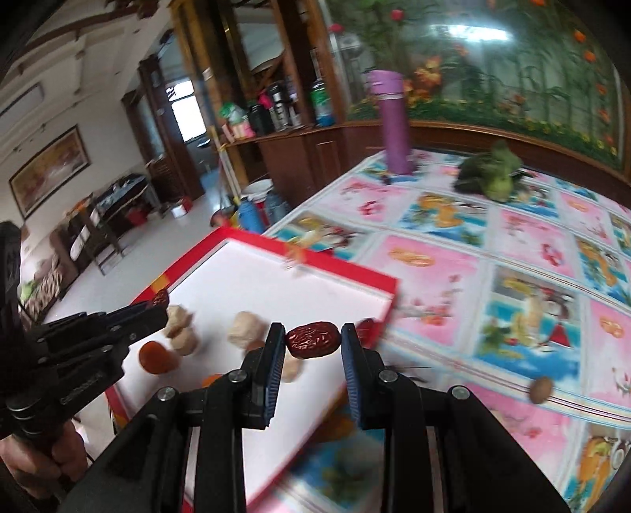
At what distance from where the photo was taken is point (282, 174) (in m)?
1.618

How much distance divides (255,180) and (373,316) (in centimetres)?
210.7

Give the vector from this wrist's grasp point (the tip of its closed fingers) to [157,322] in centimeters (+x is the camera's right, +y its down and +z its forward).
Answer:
(-11.5, 0.4, 1.9)

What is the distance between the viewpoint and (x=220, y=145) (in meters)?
1.779

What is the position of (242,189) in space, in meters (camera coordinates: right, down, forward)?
(-0.633, -0.703, 2.059)

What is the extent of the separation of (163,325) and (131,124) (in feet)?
17.155

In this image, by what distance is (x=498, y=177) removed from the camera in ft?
0.925

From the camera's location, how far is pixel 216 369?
0.193 meters

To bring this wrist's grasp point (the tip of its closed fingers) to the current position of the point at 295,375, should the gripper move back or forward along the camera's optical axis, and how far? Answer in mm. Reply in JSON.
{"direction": "forward", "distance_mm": 50}

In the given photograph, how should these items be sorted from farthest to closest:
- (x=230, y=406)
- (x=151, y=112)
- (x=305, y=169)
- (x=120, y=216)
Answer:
(x=120, y=216), (x=151, y=112), (x=305, y=169), (x=230, y=406)

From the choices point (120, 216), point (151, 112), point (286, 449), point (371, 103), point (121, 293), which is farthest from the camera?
point (120, 216)

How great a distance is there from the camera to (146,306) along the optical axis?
0.526ft

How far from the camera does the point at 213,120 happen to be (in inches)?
67.52

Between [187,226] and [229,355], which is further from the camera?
[187,226]

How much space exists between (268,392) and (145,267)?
2.580 m

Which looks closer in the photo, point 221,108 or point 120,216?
point 221,108

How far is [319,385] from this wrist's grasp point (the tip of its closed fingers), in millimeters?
70

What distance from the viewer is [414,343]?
0.185 meters

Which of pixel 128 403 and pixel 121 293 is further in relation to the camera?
pixel 121 293

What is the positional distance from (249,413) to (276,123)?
1.839 meters

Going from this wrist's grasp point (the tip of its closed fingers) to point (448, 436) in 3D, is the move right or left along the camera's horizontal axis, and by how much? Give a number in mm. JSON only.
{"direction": "right", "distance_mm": 39}

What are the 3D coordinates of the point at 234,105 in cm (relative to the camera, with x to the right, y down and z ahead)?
(-60.8, -125.7, 152.5)

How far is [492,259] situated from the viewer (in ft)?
0.749

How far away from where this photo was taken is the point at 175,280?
0.292 metres

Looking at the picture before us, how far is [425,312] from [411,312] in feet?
0.045

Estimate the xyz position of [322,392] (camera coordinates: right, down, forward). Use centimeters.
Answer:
(0.8, 9.5, 16.7)

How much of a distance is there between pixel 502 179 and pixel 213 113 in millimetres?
2138
